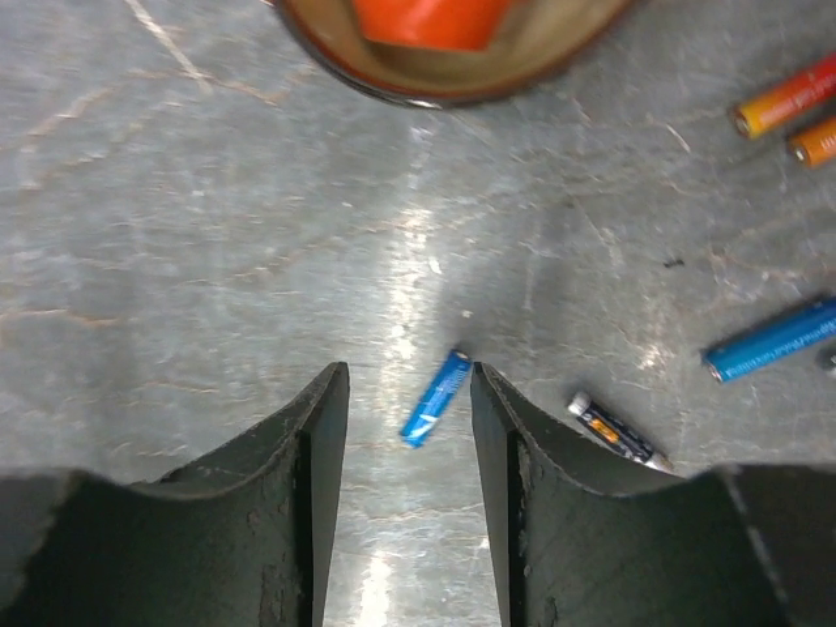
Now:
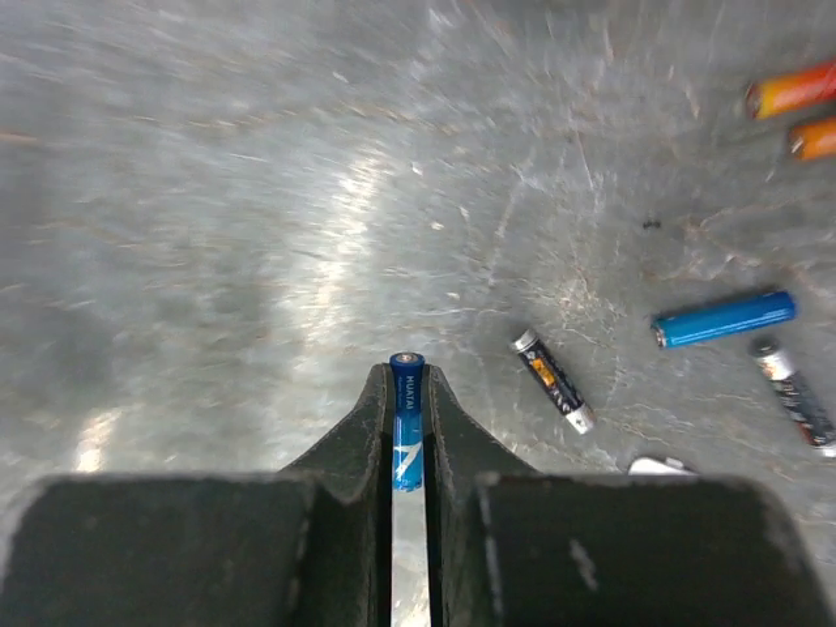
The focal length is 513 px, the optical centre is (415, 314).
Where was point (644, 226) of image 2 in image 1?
[667, 266]
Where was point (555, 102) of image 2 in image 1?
[546, 175]
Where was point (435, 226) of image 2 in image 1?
[466, 314]
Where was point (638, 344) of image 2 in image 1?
[695, 381]
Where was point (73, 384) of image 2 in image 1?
hidden
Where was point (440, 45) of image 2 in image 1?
[426, 153]
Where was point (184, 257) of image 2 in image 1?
[255, 391]
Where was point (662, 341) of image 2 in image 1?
[718, 376]
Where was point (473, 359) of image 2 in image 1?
hidden
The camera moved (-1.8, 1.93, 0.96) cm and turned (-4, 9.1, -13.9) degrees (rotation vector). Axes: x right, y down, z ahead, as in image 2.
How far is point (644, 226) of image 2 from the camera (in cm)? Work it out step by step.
In image 1: (667, 266)
Lens distortion: small
Corrected for the turn = (667, 266) rotated by (4, -9.1, 13.9) degrees = (582, 283)
Parallax in x = 582 - 644 = -62 px
Pixels from centre = 582 - 415 = 167 px
Depth = (focal length * move right - pixels from centre * move ahead) / parallax = (513 * (-1.8) - 167 * 0.96) / (-62) = (-923.4 - 160.32) / (-62) = -1083.72 / (-62) = 17.5 cm
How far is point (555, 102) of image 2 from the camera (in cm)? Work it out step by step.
In image 1: (546, 175)
Lens distortion: small
Corrected for the turn = (546, 175) rotated by (4, -9.1, 13.9) degrees = (497, 167)
Parallax in y = 167 - 102 = 65 px
Pixels from centre = 167 - 314 = -147 px
Depth = (focal length * move down - pixels from centre * move ahead) / parallax = (513 * 1.93 - (-147) * 0.96) / 65 = (990.09 - (-141.12)) / 65 = 1131.21 / 65 = 17.4 cm
